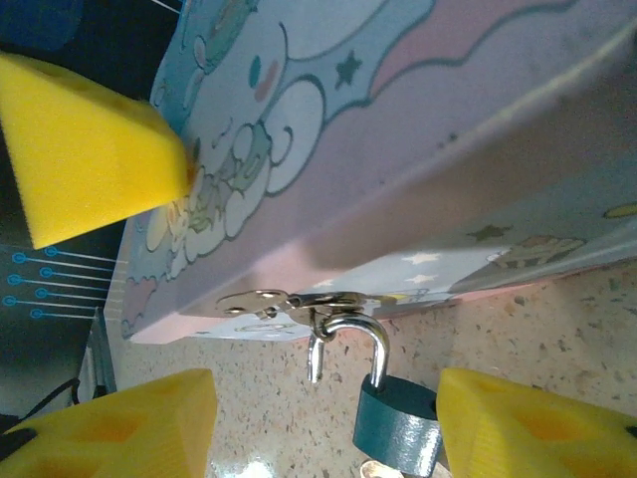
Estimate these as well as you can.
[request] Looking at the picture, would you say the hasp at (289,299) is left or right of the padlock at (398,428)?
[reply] left
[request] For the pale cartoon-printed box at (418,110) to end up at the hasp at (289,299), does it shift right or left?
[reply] left
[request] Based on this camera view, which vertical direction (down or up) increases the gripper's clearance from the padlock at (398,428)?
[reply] up
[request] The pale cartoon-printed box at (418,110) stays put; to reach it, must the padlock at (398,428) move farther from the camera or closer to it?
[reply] closer
